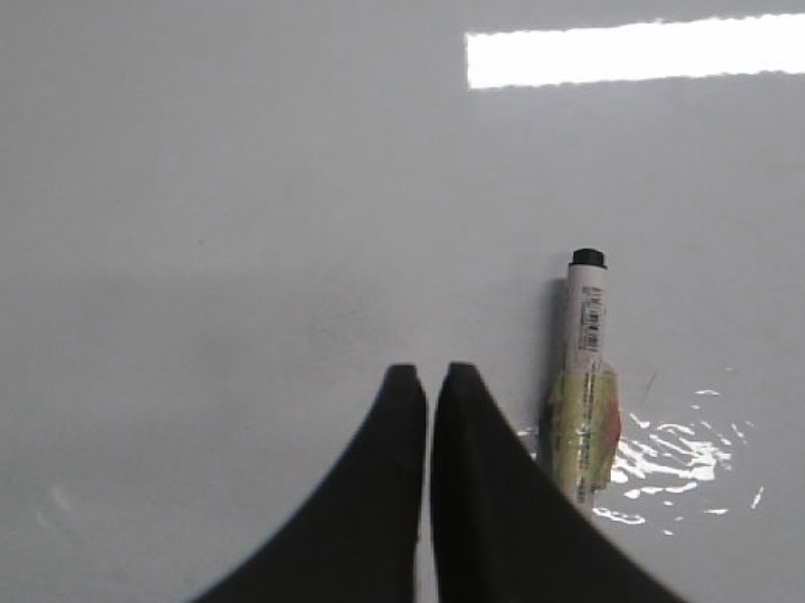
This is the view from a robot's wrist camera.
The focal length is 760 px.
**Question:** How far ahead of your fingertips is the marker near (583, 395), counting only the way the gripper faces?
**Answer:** 15.2 cm

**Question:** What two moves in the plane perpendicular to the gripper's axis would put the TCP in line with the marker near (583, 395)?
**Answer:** 6.1 cm right / 10.1 cm down

